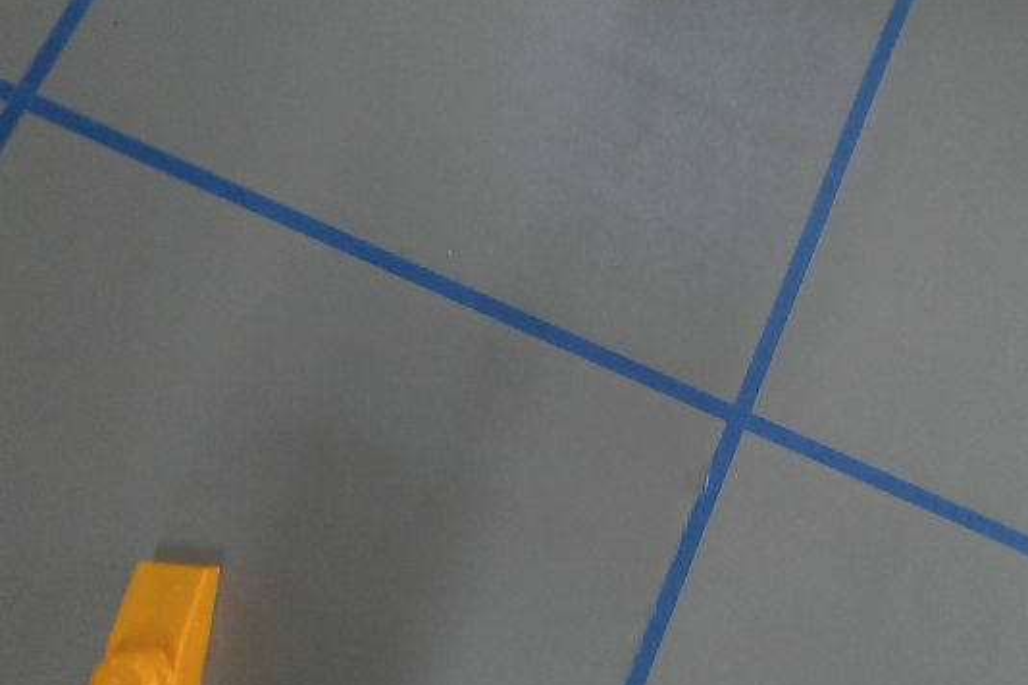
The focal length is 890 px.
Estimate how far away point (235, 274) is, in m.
0.450
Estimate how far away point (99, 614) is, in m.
0.417
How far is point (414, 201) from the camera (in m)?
0.467
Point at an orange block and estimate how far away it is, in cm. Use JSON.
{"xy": [147, 678], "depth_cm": 36.7}
